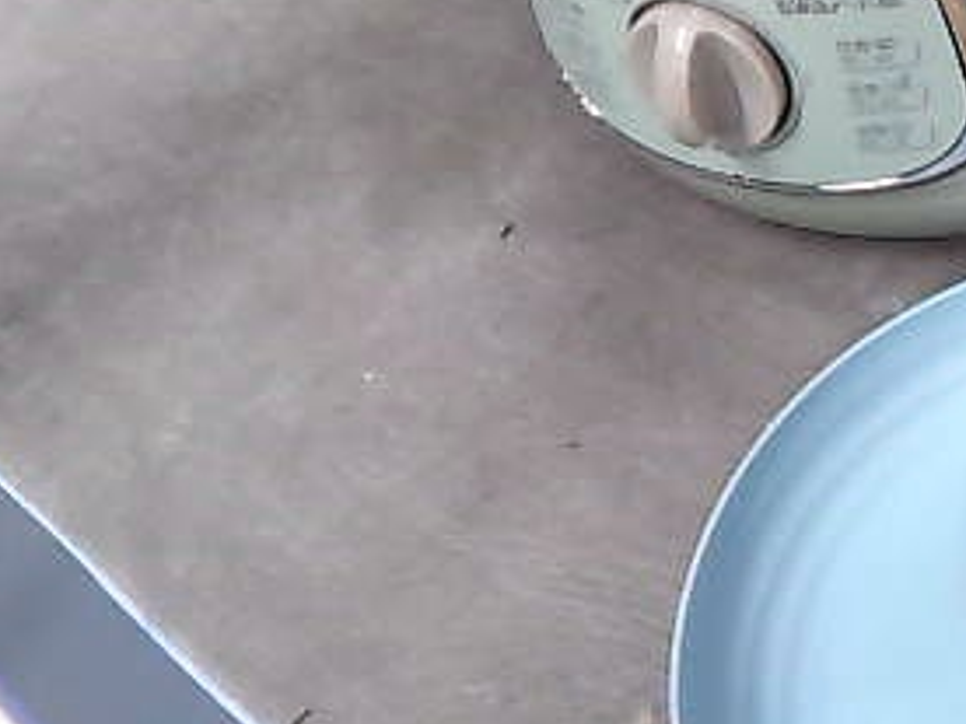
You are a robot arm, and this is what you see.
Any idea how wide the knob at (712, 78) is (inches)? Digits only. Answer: 1.6
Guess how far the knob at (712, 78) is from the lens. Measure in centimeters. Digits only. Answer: 34.5
